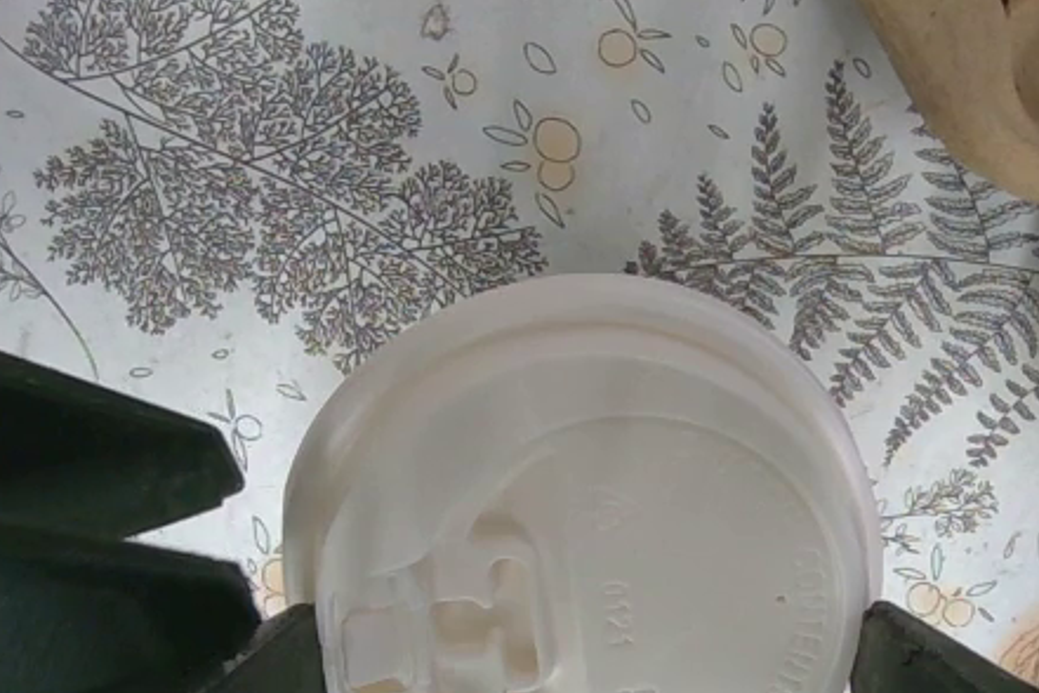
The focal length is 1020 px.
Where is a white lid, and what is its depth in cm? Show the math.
Location: (583, 517)
Edge pixels: (325, 661), (860, 463)
Apparent size = √((860 - 325)² + (661 - 463)²) = 570 px
Real size ≈ 7.8 cm
Depth = focal length · real size / apparent size = 1020 · 7.8 / 570 = 14.0 cm
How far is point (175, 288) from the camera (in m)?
0.249
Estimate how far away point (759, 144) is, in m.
0.235
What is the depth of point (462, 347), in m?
0.130
